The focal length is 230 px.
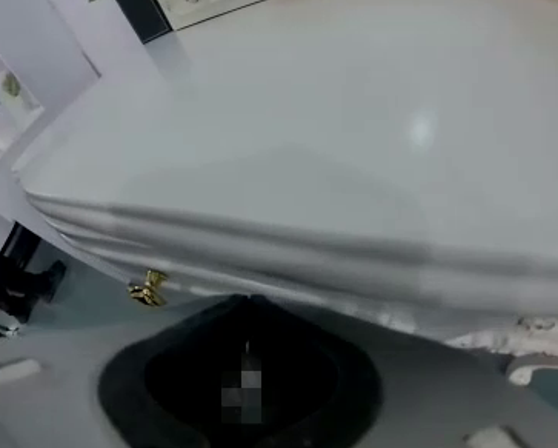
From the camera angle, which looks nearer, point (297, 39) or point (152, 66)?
point (297, 39)

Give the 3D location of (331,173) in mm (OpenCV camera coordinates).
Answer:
(17, -16, 73)

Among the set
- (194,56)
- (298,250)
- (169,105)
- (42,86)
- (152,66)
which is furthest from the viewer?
(42,86)

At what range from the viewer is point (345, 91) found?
9.1 centimetres

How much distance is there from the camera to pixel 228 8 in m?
0.224

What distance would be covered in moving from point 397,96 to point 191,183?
0.092 meters

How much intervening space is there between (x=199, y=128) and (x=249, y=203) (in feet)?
0.179

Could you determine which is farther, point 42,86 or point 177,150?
point 42,86

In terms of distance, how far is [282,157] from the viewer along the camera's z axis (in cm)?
8.2

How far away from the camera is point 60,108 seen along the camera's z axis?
0.549 meters

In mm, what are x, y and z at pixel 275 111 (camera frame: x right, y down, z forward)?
(-1, -49, 94)

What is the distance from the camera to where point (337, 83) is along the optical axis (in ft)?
0.309

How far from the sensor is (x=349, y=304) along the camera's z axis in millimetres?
84

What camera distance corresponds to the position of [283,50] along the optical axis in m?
0.116

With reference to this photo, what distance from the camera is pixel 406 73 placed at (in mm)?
89

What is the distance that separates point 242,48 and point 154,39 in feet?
1.215

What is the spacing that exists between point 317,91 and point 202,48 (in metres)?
0.140

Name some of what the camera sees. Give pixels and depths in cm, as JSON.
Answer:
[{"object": "black square vase", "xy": [142, 2], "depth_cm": 24.9}]
